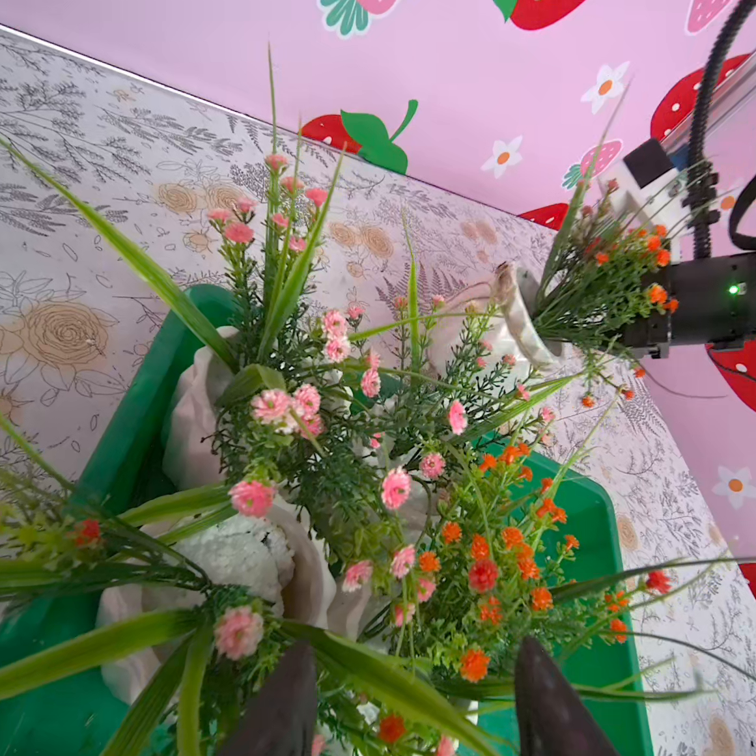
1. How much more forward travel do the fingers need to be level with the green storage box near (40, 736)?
Close to 4.2 cm.
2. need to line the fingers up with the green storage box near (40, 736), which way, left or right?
Should be left.
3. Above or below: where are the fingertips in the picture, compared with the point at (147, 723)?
In the picture, the fingertips are above the point at (147, 723).
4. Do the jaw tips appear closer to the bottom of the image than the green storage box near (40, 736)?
No.
